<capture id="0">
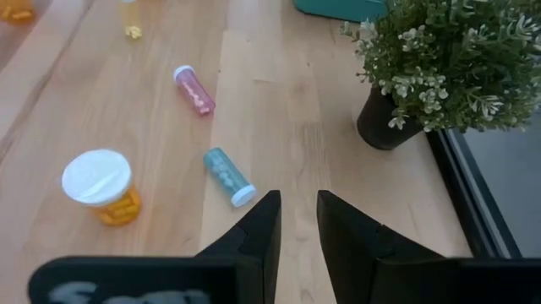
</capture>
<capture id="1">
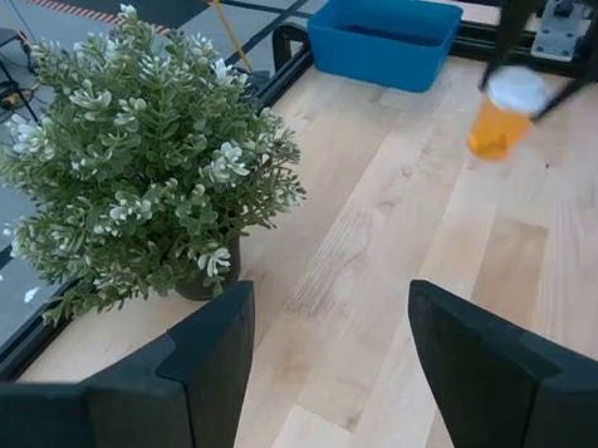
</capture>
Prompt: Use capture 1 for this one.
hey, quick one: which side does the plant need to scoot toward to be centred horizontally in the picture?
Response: right

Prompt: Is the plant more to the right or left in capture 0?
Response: right

